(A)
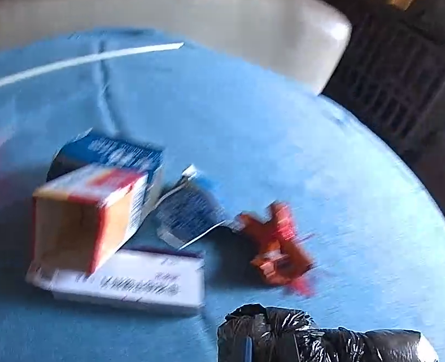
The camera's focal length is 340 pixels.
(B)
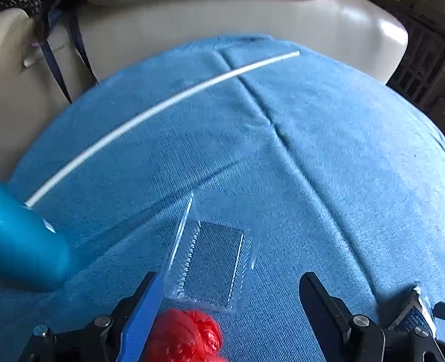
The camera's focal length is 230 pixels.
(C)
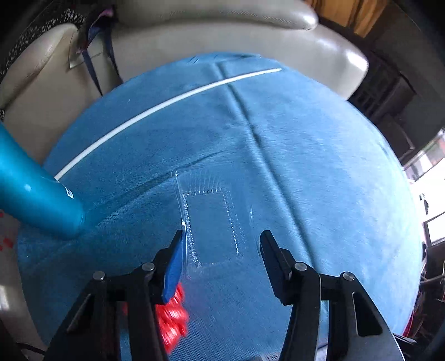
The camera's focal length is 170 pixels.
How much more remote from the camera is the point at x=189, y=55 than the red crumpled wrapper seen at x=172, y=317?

approximately 22.3 cm

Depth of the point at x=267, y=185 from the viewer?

approximately 19.8 cm

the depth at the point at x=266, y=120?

approximately 24.8 cm

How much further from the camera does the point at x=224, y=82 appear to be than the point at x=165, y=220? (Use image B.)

approximately 12.8 cm

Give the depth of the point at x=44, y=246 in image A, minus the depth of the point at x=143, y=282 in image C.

12.5 cm

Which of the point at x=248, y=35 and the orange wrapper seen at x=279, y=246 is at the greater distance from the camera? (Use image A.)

the point at x=248, y=35

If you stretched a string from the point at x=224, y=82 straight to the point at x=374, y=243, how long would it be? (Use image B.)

approximately 28.5 cm

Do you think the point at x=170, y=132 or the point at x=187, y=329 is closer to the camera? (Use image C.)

the point at x=187, y=329

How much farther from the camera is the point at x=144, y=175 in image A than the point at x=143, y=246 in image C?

8.8 cm

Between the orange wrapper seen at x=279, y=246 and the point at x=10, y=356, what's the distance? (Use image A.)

approximately 21.7 cm

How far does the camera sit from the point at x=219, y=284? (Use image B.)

approximately 16.0 cm

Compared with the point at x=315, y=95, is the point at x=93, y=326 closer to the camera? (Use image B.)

yes

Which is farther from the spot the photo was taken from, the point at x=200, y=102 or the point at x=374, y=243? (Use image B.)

the point at x=200, y=102

